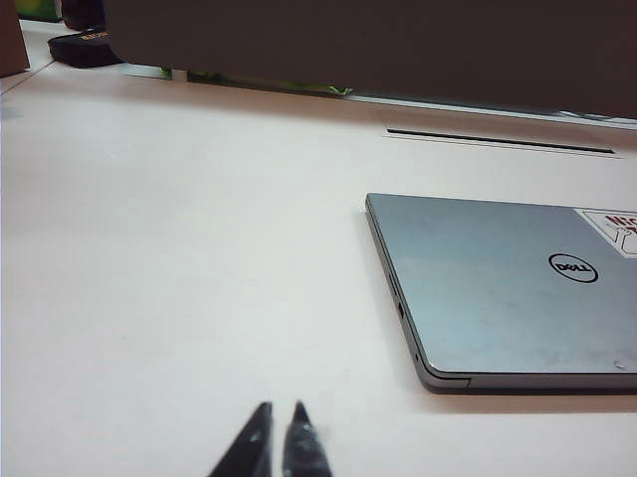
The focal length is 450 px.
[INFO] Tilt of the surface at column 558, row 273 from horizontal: 1 deg
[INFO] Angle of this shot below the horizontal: 34 deg
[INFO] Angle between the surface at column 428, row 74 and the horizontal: 85 deg
